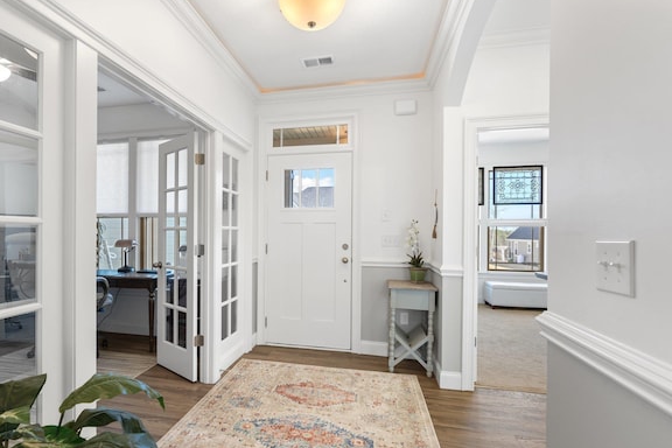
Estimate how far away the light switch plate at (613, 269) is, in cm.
73.8
